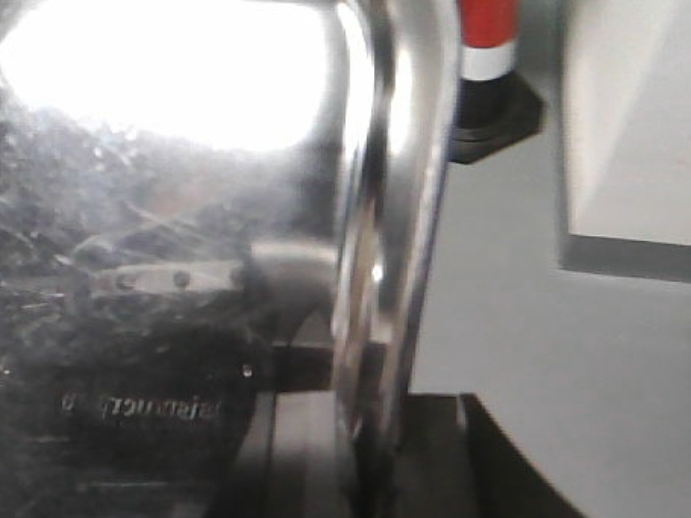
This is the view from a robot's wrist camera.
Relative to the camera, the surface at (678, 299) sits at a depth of 1.18 meters.
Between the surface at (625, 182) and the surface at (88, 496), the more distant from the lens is the surface at (625, 182).
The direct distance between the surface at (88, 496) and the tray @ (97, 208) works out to 0.06 meters.
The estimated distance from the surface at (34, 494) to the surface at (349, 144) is 0.10 meters.
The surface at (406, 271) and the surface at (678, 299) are 1.18 meters apart.
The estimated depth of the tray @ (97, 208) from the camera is 0.15 meters.
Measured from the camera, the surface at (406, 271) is 0.12 meters away.
